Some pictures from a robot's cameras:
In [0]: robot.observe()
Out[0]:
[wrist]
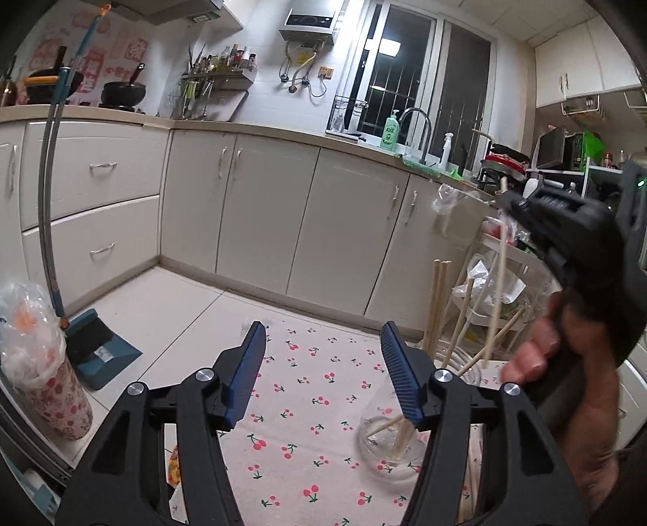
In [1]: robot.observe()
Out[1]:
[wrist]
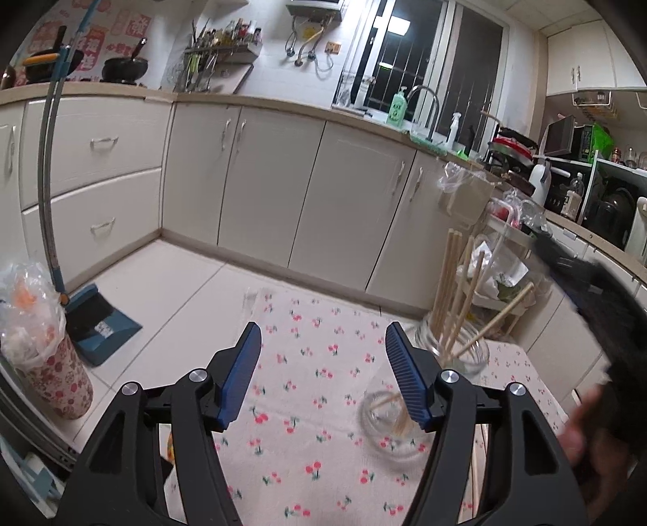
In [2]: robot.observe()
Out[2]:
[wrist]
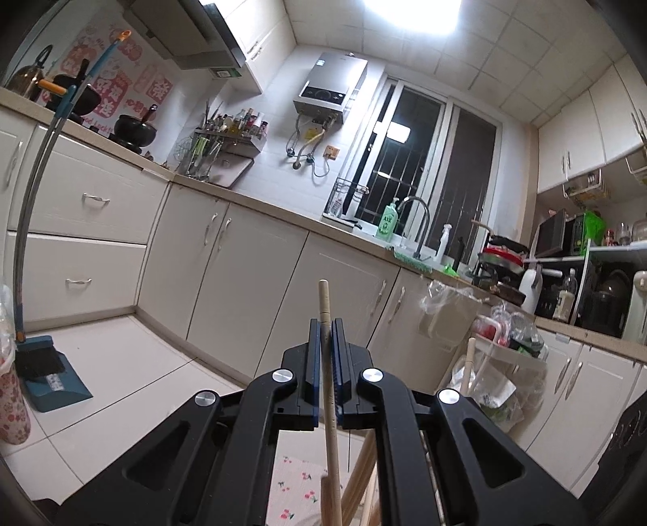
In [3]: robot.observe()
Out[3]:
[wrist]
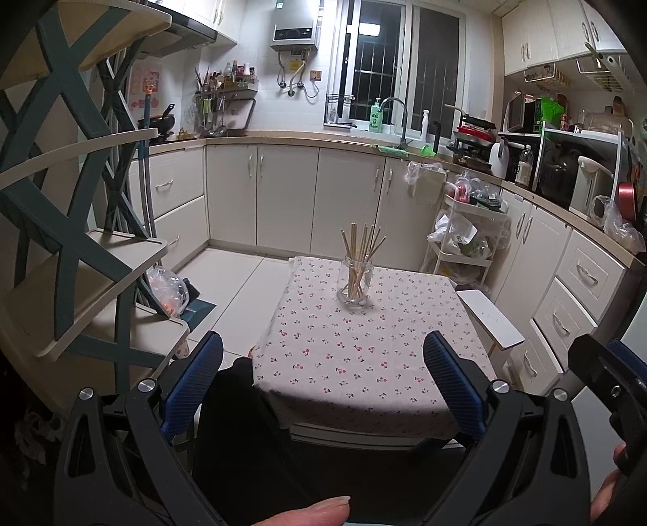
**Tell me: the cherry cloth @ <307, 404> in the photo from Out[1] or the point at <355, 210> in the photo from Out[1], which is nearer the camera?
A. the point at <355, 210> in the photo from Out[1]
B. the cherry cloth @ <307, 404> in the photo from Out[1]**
B. the cherry cloth @ <307, 404> in the photo from Out[1]

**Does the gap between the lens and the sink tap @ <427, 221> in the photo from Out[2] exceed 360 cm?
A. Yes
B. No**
B. No

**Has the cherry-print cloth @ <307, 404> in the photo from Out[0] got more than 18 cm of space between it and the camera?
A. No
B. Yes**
B. Yes

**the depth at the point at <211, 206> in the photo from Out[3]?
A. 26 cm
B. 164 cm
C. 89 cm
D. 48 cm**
B. 164 cm

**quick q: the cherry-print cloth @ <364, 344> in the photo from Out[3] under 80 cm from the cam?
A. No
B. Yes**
B. Yes

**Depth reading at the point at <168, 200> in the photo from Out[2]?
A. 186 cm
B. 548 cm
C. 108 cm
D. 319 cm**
C. 108 cm

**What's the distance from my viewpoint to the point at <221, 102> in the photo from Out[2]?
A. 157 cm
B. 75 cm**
A. 157 cm

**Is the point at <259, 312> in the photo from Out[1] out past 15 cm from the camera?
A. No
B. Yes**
B. Yes

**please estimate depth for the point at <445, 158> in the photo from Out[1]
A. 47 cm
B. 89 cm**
B. 89 cm

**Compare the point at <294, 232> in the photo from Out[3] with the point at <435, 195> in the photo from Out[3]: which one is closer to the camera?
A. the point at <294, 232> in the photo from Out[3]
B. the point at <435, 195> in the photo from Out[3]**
B. the point at <435, 195> in the photo from Out[3]

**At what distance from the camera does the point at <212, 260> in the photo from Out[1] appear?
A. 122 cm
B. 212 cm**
A. 122 cm

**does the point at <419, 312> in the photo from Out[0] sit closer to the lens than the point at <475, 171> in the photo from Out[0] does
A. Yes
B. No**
A. Yes

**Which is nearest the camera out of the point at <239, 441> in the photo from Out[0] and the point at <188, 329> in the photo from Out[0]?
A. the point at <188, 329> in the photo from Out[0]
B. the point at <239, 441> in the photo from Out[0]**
B. the point at <239, 441> in the photo from Out[0]

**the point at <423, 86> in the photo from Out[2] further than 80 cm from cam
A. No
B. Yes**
B. Yes

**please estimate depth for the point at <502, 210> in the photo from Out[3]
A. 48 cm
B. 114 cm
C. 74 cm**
B. 114 cm

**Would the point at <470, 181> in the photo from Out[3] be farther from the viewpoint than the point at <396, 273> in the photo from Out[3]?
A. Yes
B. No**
A. Yes

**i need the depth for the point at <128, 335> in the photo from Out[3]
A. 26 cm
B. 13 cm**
A. 26 cm

